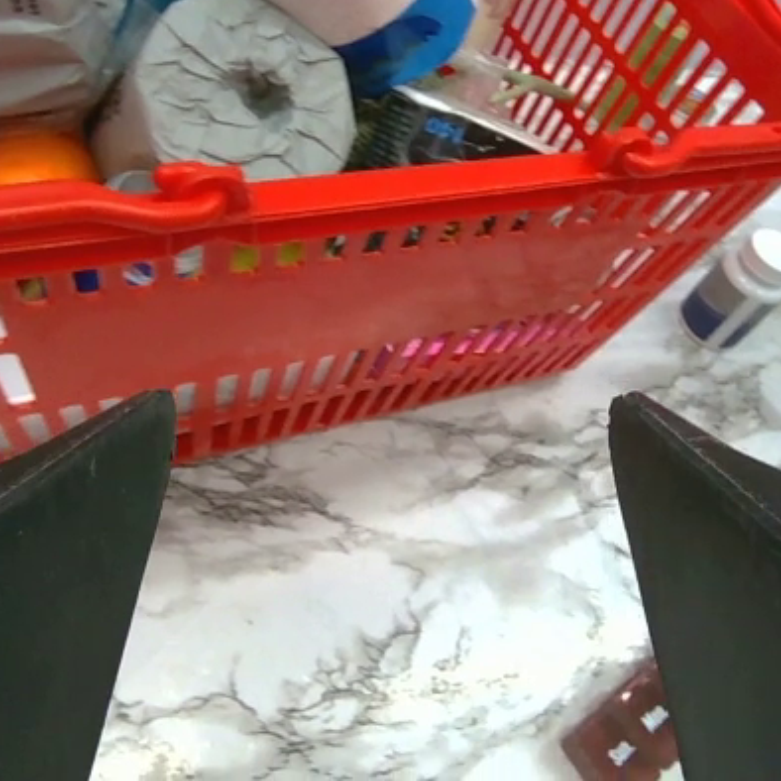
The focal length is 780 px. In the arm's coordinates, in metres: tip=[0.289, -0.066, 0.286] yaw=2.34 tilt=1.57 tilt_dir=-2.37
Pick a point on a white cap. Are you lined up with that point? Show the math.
White cap: at (770, 254)
Spot straight below the gripper: (253, 721)
Offset right in the picture ≈ 0.290 m
Offset up in the picture ≈ 0.273 m
Picture right, in the arm's axes = (cos(yaw), sin(yaw)) = (cos(2.34), sin(2.34)) = (-0.696, 0.718)
Picture up, in the arm's axes = (-sin(yaw), cos(yaw)) = (-0.718, -0.696)
Move = offset right × picture right + offset up × picture up = 0.290 × (-0.696, 0.718) + 0.273 × (-0.718, -0.696) = (-0.398, 0.018) m
Target = tip + move = (0.289, -0.066) + (-0.398, 0.018) = (-0.109, -0.048) m
Length of the move = √((-0.398)² + 0.018²) = 0.398 m
Lined up (within 0.02 m)? 0.398 ≥ 0.02, so no
